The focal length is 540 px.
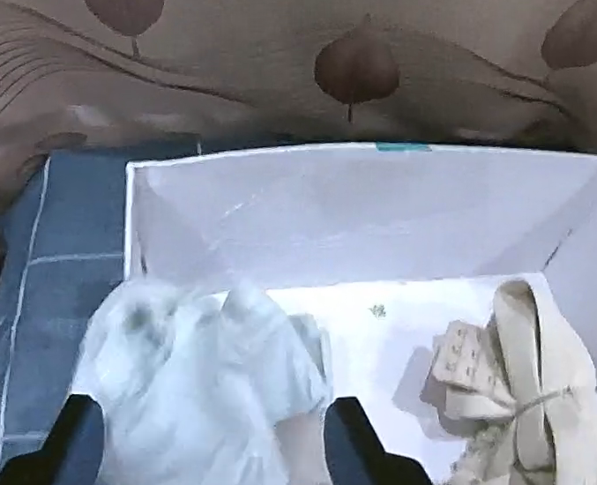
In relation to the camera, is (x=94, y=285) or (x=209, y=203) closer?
(x=209, y=203)

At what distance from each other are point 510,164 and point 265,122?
0.185m

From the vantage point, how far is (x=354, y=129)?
0.409 meters

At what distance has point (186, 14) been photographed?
0.305 meters

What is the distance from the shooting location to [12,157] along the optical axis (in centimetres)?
40.6

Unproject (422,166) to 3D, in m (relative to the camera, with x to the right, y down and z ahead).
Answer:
(0.069, -0.041, 0.291)

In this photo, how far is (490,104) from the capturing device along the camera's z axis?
1.239 feet

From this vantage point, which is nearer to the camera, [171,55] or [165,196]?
[165,196]

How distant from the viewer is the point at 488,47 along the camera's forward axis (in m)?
0.326

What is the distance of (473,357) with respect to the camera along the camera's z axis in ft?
0.947

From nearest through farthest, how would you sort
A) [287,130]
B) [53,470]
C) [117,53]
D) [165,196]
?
[53,470], [165,196], [117,53], [287,130]

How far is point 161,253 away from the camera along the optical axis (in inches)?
11.91

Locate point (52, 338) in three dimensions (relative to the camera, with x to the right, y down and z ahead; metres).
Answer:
(-0.152, 0.060, 0.309)

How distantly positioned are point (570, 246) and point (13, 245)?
429 millimetres

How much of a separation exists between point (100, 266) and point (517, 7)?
0.319m

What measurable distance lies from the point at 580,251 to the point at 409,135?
0.157 meters

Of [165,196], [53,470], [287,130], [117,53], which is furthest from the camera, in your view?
[287,130]

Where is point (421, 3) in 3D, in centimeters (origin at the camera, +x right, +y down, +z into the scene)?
(7.7, -14.0, 29.6)

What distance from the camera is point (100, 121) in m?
0.398

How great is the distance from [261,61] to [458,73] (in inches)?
5.27

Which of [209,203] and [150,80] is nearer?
[209,203]

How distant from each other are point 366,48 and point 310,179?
0.109 m

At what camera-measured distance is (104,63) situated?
34.2 cm
